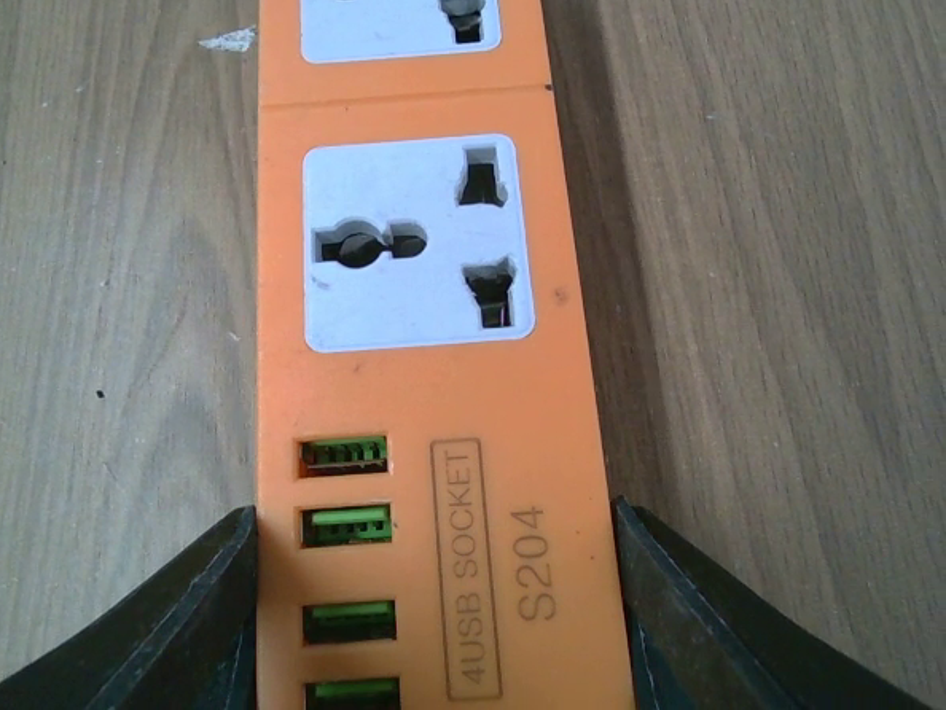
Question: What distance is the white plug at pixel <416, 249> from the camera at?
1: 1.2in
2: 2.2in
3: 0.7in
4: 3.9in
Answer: 4: 3.9in

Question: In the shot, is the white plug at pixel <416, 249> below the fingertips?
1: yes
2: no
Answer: 2: no

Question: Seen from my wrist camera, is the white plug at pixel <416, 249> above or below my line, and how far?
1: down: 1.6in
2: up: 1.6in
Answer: 2: up: 1.6in

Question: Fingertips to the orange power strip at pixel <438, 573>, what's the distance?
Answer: 0.5in

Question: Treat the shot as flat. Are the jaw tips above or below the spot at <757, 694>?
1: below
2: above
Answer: 2: above

